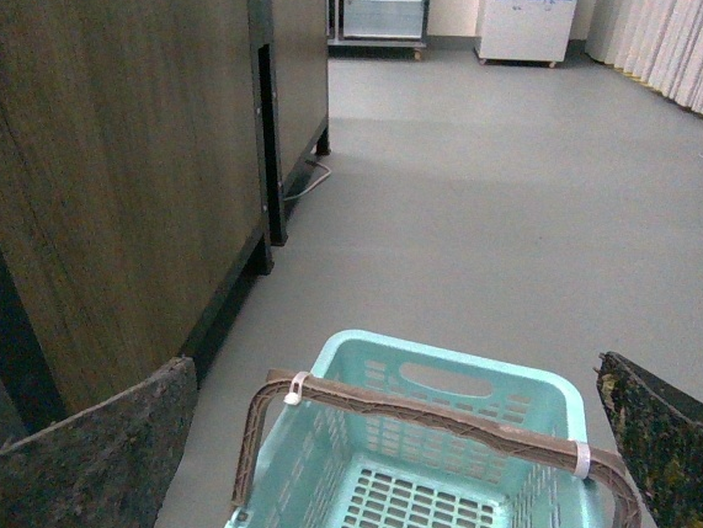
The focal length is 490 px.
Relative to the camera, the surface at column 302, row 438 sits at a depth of 489 mm.
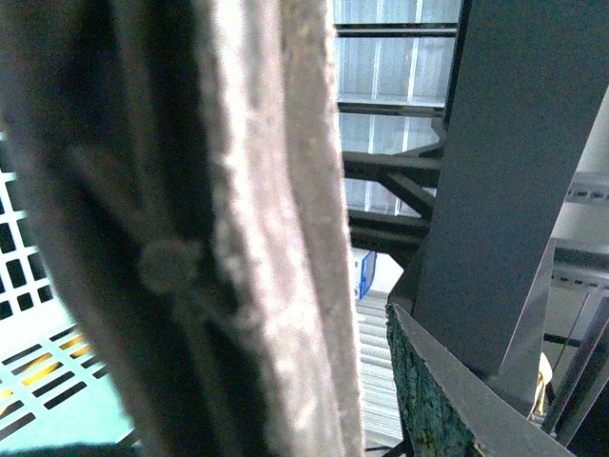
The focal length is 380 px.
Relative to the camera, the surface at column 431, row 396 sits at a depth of 72 mm.
